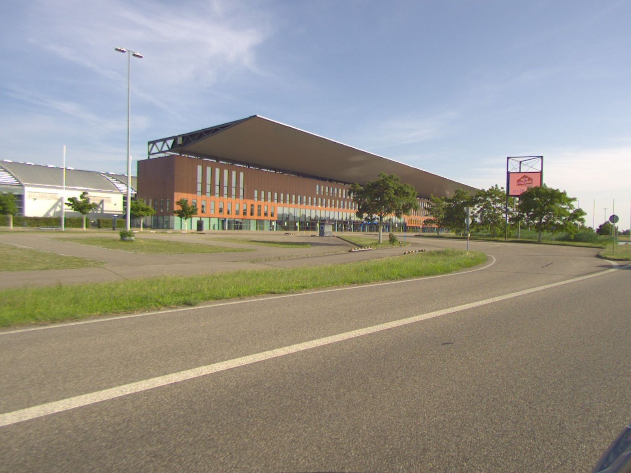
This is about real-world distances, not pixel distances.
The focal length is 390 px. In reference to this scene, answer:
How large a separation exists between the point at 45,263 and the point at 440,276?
2088cm

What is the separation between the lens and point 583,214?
201 feet

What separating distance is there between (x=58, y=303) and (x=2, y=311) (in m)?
1.13

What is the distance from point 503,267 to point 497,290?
8.97m

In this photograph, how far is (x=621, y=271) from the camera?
1610cm

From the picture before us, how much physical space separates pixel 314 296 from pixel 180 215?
7331cm

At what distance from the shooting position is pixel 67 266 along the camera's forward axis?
70.3 ft

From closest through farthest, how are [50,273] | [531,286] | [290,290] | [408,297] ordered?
[408,297], [290,290], [531,286], [50,273]

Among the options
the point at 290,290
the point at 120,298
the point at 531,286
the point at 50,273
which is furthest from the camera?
the point at 50,273

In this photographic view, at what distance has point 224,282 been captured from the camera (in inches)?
432

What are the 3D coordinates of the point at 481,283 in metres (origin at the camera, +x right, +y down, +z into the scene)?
(5.13, 1.40, 11.97)

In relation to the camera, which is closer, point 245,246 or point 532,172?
point 245,246

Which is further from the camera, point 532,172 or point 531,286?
point 532,172

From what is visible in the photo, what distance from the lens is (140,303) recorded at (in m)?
8.18

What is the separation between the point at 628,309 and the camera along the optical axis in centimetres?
780

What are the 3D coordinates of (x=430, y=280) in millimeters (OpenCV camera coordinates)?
(3829, 1405, 12883)

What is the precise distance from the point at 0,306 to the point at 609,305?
12.5 meters

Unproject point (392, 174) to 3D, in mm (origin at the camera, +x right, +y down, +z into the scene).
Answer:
(9520, -7330, 47852)

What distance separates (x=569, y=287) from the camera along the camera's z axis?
1114cm

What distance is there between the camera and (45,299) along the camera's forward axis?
835cm

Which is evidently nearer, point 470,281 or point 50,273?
point 470,281

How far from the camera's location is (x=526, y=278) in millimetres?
13209

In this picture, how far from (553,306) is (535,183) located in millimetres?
71729
